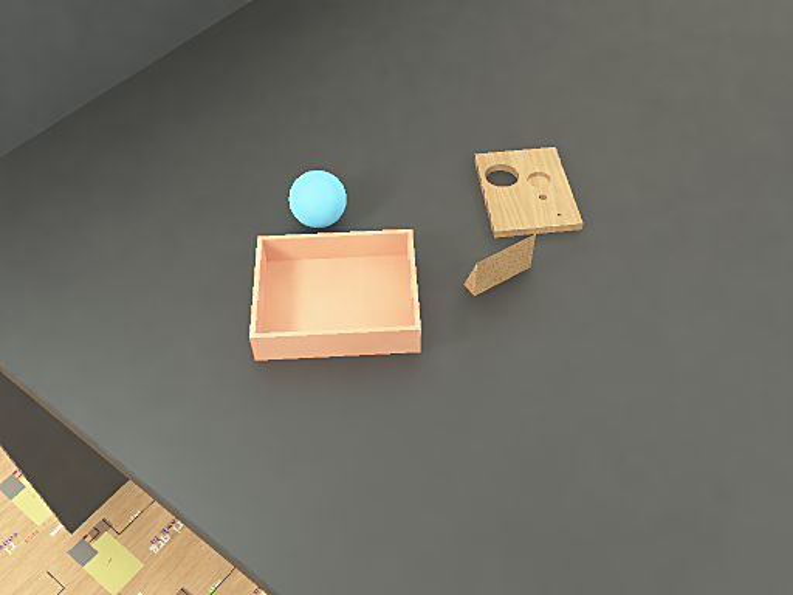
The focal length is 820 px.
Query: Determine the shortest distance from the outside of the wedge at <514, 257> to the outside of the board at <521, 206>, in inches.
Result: 1.3 inches
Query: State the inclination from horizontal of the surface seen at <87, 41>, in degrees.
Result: 90 deg
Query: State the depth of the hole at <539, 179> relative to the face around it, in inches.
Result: 0.3 inches
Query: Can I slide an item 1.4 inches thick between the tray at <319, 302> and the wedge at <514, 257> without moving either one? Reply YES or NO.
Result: YES
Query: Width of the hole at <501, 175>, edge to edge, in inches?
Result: 1.7 inches
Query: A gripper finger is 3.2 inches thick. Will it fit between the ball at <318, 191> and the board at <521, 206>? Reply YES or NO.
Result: YES
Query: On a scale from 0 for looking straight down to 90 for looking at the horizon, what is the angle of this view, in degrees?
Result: 40 deg
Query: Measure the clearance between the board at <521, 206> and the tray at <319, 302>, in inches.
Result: 3.9 inches
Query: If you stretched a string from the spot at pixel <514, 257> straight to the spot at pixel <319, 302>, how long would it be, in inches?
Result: 8.6 inches
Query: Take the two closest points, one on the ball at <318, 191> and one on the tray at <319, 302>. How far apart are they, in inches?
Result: 1.1 inches
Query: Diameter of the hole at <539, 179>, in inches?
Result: 1.2 inches
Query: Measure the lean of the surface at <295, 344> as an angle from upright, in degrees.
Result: 0 deg
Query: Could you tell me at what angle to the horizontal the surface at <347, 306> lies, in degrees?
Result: 0 deg
